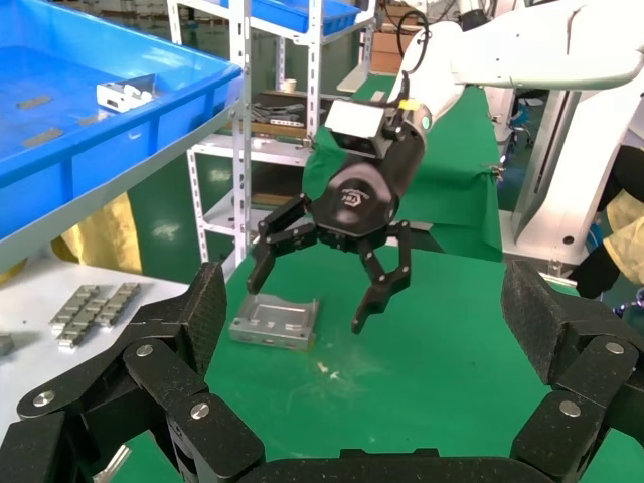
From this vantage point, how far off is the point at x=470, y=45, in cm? About 46.0 centimeters
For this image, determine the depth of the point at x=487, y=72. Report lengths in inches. About 18.2 inches
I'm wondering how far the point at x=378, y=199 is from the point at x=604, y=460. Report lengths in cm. About 35.4 centimeters
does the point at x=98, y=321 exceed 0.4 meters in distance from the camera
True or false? True
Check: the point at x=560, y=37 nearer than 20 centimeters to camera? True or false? False
